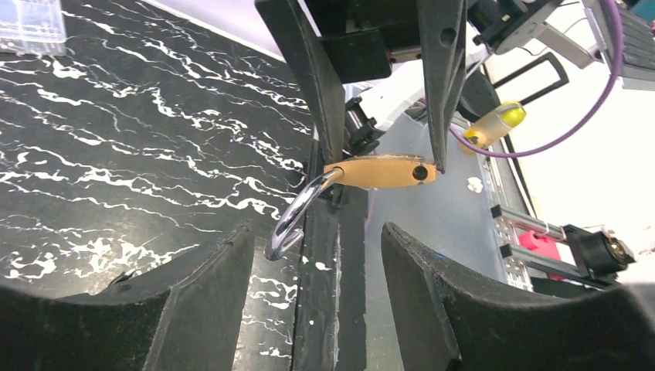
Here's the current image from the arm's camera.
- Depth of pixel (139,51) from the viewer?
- I'd estimate 23.2 inches.
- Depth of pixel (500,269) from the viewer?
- I'd estimate 30.1 inches.
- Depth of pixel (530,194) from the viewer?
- I'd estimate 97.5 inches.
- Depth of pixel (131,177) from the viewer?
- I'd estimate 18.8 inches.
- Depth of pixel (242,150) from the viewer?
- I'd estimate 23.2 inches.
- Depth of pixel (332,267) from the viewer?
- I'd estimate 22.2 inches.
